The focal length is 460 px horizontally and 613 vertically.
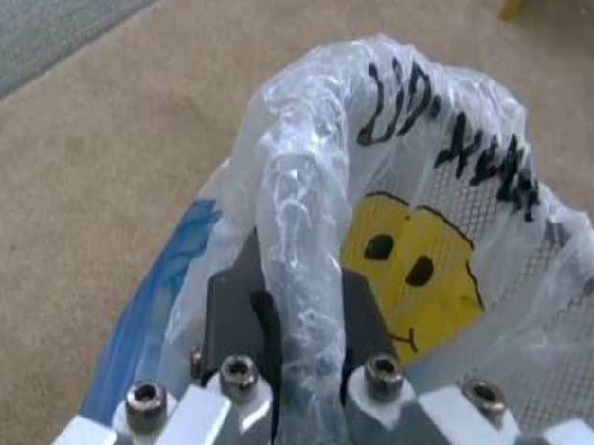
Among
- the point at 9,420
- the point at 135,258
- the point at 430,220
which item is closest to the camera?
the point at 430,220

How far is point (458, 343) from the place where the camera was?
0.792 feet

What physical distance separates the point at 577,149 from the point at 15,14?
970 millimetres

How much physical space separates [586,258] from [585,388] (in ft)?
0.150

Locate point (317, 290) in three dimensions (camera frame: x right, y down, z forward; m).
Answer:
(0.004, 0.011, 0.104)

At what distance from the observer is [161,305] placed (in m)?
0.138

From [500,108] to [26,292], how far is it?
0.421m

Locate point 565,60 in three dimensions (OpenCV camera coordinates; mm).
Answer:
(590, -268, 1115)

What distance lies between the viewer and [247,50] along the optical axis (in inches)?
30.85

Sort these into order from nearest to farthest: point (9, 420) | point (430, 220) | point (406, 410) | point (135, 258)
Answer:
point (406, 410), point (430, 220), point (9, 420), point (135, 258)

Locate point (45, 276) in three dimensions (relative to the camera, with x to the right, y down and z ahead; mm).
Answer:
(-255, 41, 436)

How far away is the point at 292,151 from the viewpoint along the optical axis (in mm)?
116

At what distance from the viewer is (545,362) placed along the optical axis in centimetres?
23.0

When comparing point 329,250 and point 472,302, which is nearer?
point 329,250

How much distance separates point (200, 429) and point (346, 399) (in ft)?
0.110

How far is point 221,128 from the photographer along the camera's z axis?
64.9 cm

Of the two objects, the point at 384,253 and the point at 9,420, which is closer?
the point at 384,253

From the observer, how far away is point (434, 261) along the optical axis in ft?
0.741

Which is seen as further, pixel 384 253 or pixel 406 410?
pixel 384 253

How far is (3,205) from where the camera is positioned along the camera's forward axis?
470 mm

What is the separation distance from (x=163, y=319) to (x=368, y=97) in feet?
0.278

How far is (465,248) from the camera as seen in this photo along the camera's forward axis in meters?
0.223

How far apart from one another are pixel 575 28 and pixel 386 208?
126.7 centimetres
